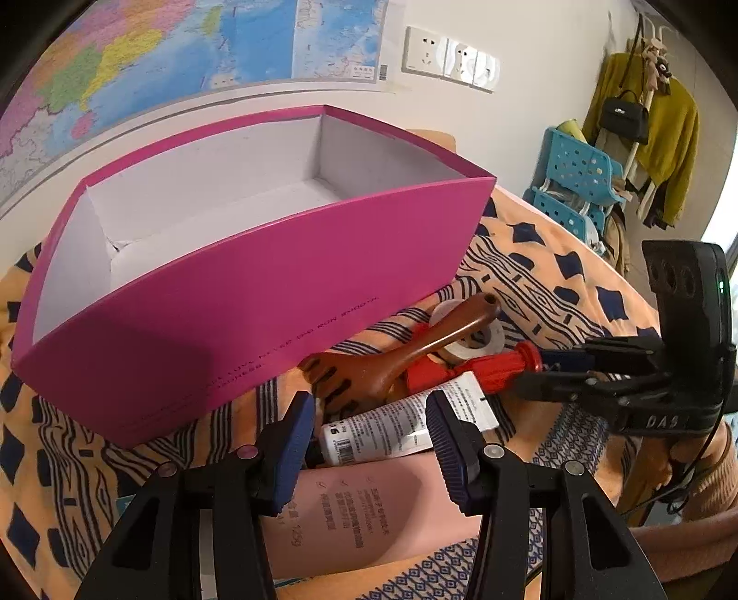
| the red corkscrew at (488,364) depth estimate | 16 cm |
| deeper object, the blue plastic rack at (576,184) vs the pink flat pack at (363,511) | The blue plastic rack |
| the white tape roll at (475,341) z distance from camera | 19 cm |
| Euclidean distance the blue plastic rack at (576,184) to the white tape roll at (475,341) | 79 cm |
| the white tube at (401,429) depth | 13 cm |
| line length the red corkscrew at (488,364) to the white tube at (401,429) | 7 cm |
